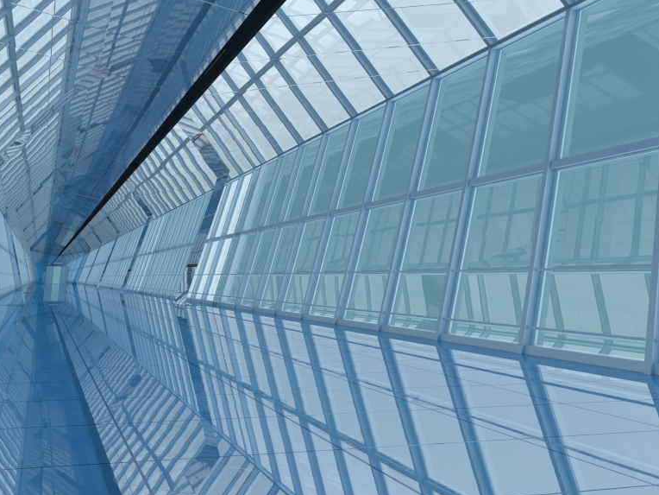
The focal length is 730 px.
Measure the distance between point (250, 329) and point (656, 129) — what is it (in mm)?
43203

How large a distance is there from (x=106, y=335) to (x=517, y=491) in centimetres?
886

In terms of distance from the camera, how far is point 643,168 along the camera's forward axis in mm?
47922

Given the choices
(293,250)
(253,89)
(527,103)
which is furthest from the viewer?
(527,103)

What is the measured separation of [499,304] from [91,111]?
29961 mm

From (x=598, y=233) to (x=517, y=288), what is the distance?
7.84 m

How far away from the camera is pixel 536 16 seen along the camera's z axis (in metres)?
10.3

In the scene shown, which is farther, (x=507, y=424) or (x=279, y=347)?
(x=279, y=347)

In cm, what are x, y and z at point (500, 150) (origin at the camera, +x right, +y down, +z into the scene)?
(976, -543, 4249)

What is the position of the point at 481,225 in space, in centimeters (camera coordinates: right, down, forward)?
(793, -128, 4008)

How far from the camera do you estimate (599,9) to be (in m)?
48.7

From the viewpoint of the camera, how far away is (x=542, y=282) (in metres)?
9.52

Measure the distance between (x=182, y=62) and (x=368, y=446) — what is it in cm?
696

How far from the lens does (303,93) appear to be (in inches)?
512

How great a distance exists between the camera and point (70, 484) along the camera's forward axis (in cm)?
332

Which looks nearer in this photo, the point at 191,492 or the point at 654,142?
the point at 191,492

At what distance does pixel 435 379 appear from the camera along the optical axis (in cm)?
689

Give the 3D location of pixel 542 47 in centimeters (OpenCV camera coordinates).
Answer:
(1382, -1253, 4646)

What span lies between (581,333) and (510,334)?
1293 inches

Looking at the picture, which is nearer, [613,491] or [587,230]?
[613,491]

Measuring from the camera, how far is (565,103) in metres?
9.88

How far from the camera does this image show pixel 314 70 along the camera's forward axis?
11152 mm

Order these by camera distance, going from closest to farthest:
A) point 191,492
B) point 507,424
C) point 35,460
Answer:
point 191,492
point 35,460
point 507,424
